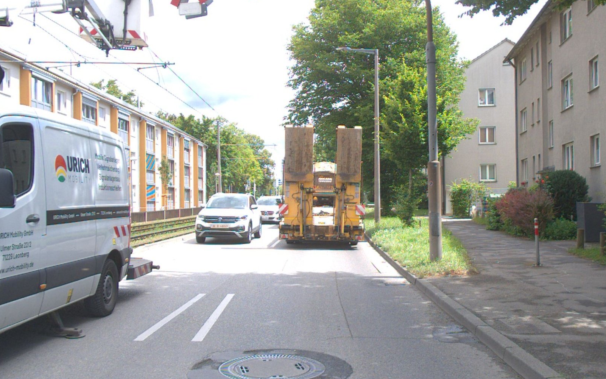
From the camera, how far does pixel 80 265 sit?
675cm

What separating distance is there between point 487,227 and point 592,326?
787 inches

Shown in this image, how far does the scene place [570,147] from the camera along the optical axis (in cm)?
2457

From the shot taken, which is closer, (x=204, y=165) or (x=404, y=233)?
(x=404, y=233)

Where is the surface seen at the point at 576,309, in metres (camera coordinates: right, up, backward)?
(3.44, -1.43, -7.55)

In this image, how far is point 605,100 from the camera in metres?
20.1

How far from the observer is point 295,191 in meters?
17.6

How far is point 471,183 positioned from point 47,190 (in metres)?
40.7

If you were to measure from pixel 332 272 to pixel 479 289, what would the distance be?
150 inches

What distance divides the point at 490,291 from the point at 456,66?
3166 centimetres

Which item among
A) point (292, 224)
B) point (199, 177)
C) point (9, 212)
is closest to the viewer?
point (9, 212)

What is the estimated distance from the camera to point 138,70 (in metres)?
20.8

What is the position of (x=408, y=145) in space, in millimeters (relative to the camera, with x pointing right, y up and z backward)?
(3818, 1509, -21996)

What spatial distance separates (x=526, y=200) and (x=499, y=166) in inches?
1018

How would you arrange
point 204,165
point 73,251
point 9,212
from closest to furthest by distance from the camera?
point 9,212 < point 73,251 < point 204,165

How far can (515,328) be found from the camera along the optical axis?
6.72 m

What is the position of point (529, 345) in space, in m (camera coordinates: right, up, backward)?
(2.22, -1.46, -5.90)

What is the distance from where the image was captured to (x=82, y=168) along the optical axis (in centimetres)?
695

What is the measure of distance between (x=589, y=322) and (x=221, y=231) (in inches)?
544

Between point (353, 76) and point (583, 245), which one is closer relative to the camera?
point (583, 245)

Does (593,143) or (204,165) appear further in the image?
(204,165)

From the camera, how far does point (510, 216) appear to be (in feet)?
70.0

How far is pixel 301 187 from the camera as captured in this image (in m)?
17.6
